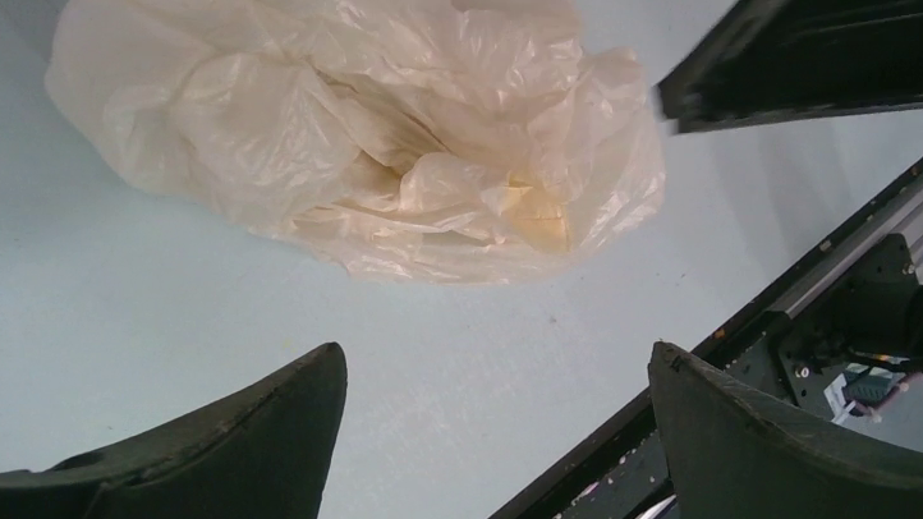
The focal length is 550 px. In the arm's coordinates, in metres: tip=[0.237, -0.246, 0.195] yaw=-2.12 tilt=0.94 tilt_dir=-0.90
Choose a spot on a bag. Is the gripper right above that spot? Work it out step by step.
Bag: at (381, 133)
Where the gripper would land: (364, 315)
Offset right in the image ≈ -0.006 m, ignoring height (the point only appears right of the landing spot because of the viewpoint)
Offset up in the image ≈ 0.086 m
Image right, in the arm's axes = (cos(yaw), sin(yaw)) = (cos(-2.12), sin(-2.12)) = (-0.522, -0.853)
Image up, in the arm's axes = (-sin(yaw), cos(yaw)) = (0.853, -0.522)
Move = offset right × image right + offset up × image up = -0.006 × (-0.522, -0.853) + 0.086 × (0.853, -0.522) = (0.076, -0.040) m
Target = tip + move = (0.237, -0.246) + (0.076, -0.040) = (0.313, -0.286) m
Length of the move = √(0.076² + (-0.040)²) = 0.086 m
Lined up (within 0.02 m)? 0.086 ≥ 0.02, so no
